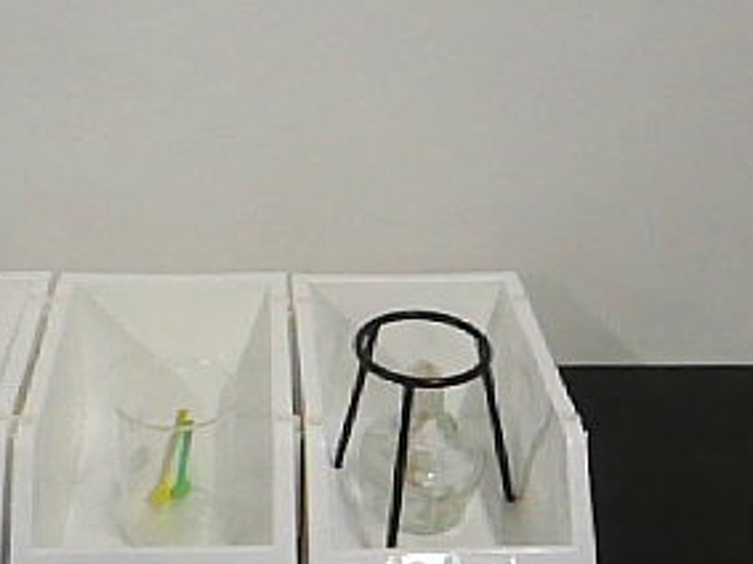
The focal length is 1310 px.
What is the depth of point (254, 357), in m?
0.901
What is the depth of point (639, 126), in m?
0.911
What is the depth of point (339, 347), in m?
0.893
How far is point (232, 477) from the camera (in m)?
0.846
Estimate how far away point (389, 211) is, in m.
0.939
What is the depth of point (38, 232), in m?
0.939
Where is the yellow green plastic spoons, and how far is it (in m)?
(176, 482), 0.821 m
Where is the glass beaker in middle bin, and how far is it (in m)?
(171, 474), 0.825 m
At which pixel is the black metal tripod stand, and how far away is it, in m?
(368, 336), 0.886 m
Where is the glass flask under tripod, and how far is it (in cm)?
(419, 482), 81.3 cm
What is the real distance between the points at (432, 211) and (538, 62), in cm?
13.0
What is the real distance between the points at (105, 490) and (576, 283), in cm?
37.2
